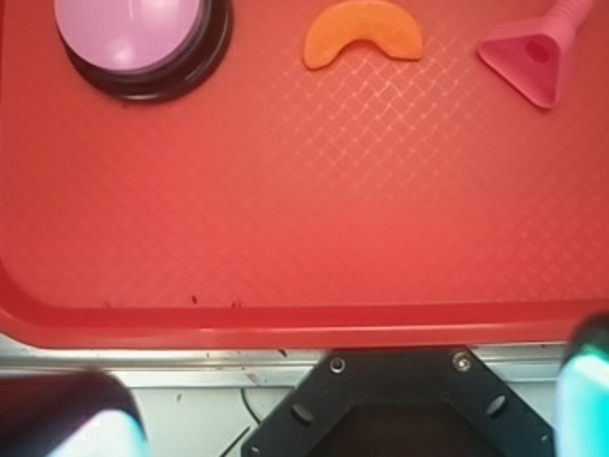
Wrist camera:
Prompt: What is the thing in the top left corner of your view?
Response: It is a round push button with a pink top and a black base.

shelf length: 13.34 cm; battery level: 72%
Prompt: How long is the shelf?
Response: The shelf is 13.34 cm long.

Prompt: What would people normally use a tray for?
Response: A tray is normally used for carrying or holding things such as food and dishes.

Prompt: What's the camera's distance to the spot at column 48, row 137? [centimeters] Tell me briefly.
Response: Approximately 29.9 cm.

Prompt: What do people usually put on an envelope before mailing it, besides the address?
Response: A postage stamp.

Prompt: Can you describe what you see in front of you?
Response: I see a red textured tray holding a pink-topped round button with a black base, an orange curved piece and a pink plastic item with a triangular end, with parts of a gripper at the bottom edge.

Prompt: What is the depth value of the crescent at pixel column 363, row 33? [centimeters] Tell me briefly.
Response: The crescent at pixel column 363, row 33 sits about 27.6 cm away.

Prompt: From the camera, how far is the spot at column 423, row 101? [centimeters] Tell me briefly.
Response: Around 28.5 cm.

